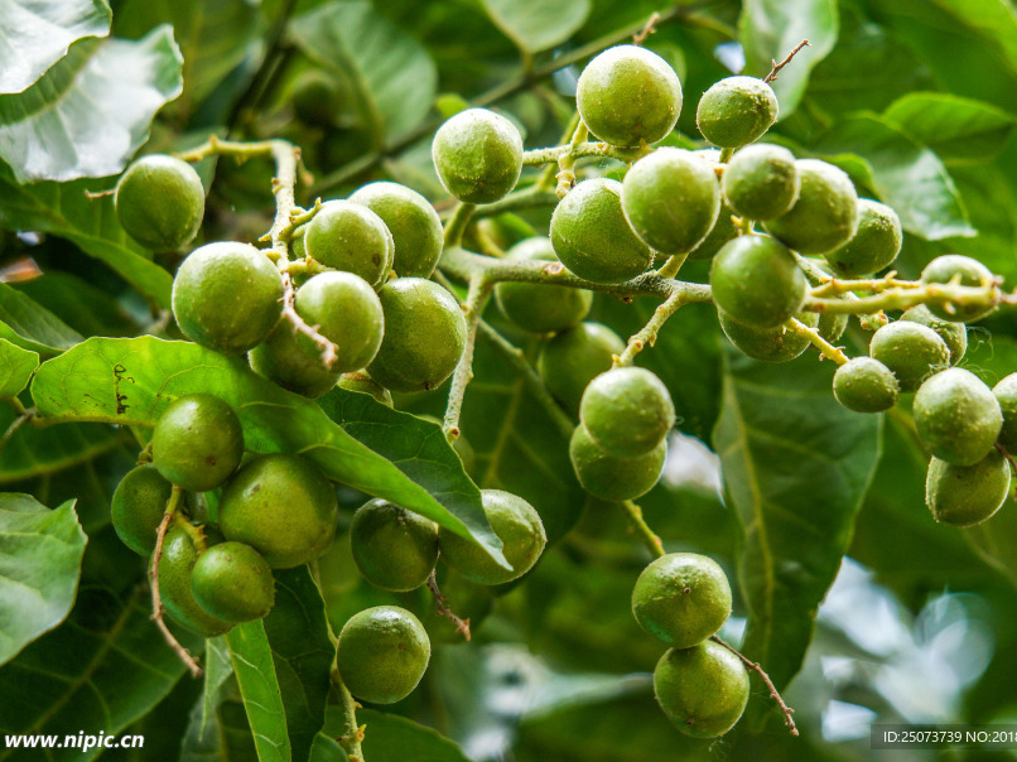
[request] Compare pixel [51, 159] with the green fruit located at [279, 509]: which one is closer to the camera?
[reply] The green fruit located at [279, 509] is closer.
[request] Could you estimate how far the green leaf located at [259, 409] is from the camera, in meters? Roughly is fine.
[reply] Its depth is about 0.29 m.
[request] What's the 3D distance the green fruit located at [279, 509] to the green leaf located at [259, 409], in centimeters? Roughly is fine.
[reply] 2 cm or so.
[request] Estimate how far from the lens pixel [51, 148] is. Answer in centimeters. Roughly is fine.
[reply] That's 34 cm.
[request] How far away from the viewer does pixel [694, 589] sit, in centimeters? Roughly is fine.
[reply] Approximately 30 cm.
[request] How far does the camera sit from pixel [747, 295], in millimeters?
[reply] Maybe 263 mm.
